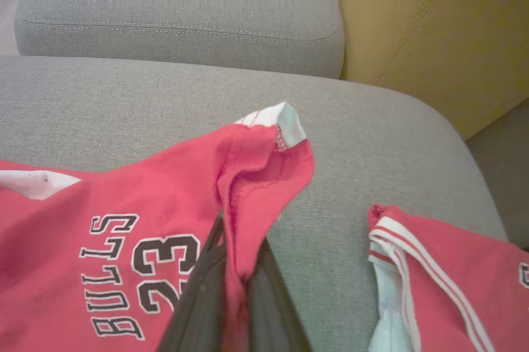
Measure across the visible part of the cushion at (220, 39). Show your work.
Physical size ~ 52.9 cm
Opposite edges: (16, 39), (343, 39)
Size in pixels = 343 - 16 = 327 px
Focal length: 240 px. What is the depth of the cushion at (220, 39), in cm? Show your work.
Distance from the camera = focal length * physical size / size in pixels = 240 * 52.9 / 327 = 38.8 cm
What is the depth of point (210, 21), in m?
0.357
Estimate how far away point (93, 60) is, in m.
0.270
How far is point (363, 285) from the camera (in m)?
0.174
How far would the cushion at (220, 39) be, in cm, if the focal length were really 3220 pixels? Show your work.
Distance from the camera = focal length * physical size / size in pixels = 3220 * 52.9 / 327 = 520.9 cm
